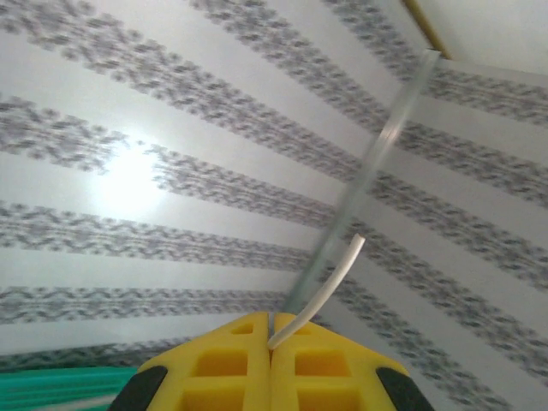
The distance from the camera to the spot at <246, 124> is 60.1cm.
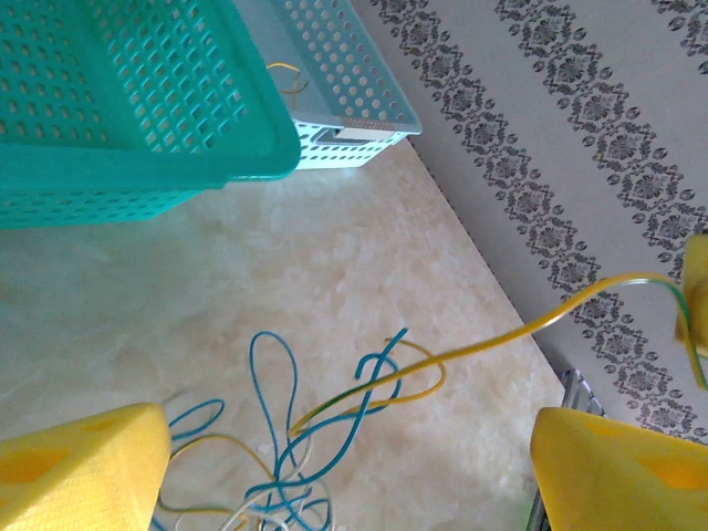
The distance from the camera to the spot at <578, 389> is 62.1cm.
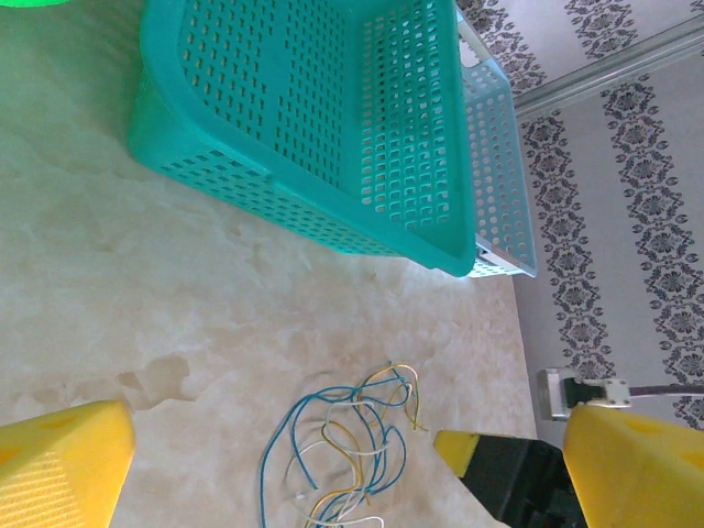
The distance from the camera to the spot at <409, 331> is 43.5cm.
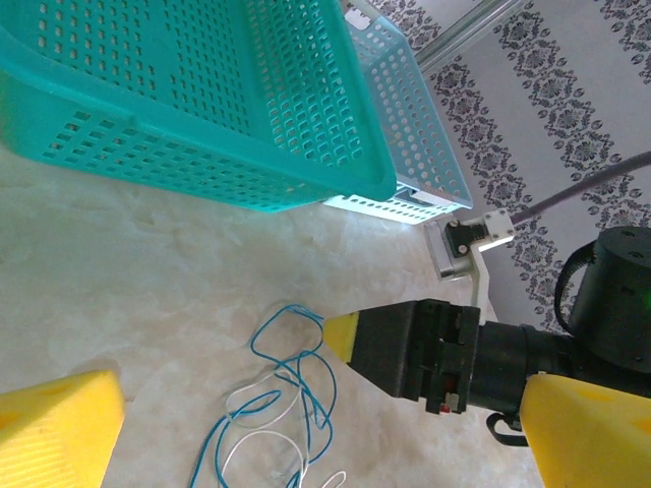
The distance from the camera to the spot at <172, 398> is 22.8cm.
